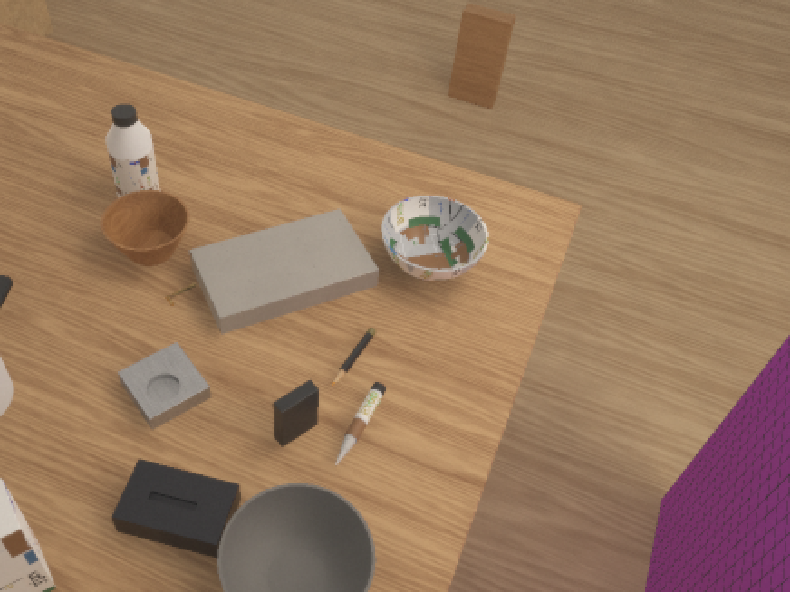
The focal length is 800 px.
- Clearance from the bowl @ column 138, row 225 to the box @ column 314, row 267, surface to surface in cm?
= 1.6
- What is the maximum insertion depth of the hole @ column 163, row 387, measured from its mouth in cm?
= 0.8
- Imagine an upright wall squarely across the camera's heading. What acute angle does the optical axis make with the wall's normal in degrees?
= 49
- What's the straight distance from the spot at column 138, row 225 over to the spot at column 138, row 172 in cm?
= 6.6
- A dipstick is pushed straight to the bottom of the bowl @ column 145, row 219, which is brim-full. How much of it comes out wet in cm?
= 4.7
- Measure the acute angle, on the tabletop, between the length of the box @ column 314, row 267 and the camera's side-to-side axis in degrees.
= 27
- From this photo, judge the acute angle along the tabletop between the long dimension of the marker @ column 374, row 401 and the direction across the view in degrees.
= 66
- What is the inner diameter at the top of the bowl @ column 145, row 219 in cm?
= 9.9
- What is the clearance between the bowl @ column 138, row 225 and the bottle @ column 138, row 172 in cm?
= 2.6
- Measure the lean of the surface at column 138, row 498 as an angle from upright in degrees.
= 89
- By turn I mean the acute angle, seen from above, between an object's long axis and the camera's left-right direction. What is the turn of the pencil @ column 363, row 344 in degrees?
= 62
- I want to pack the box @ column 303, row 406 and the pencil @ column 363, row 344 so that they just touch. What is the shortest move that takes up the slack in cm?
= 4.2
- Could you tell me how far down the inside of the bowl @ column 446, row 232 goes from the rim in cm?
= 5.2
